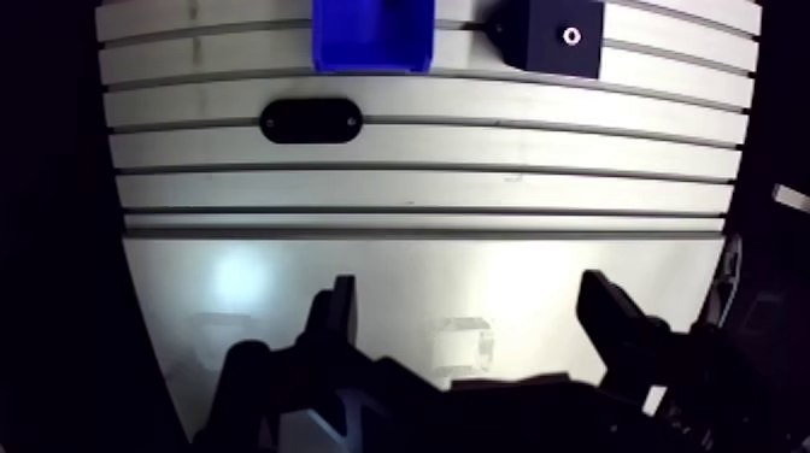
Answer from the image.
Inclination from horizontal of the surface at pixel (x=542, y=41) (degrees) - 2 degrees
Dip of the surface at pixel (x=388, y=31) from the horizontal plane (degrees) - 4 degrees
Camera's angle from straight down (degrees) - 23 degrees
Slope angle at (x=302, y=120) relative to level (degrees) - 23 degrees
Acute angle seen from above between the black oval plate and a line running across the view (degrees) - 2 degrees
